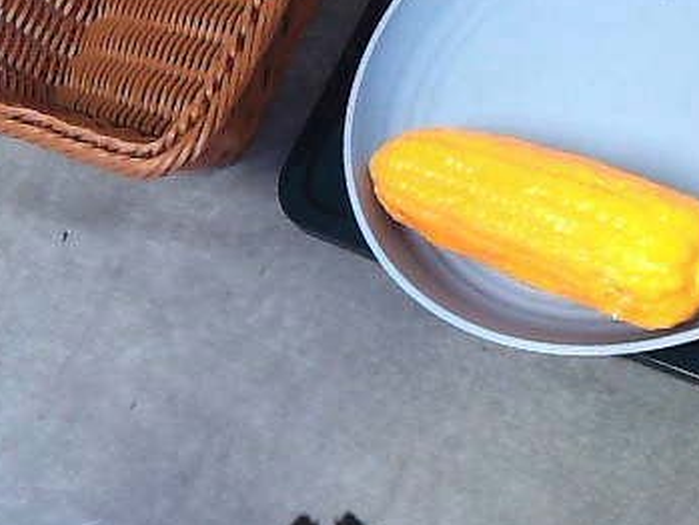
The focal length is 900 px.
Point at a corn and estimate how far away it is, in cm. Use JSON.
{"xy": [583, 231], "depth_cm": 28.1}
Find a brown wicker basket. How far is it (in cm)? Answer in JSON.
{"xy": [131, 57], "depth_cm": 47.0}
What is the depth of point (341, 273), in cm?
37.6
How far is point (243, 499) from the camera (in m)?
0.361
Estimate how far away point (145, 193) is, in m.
0.443
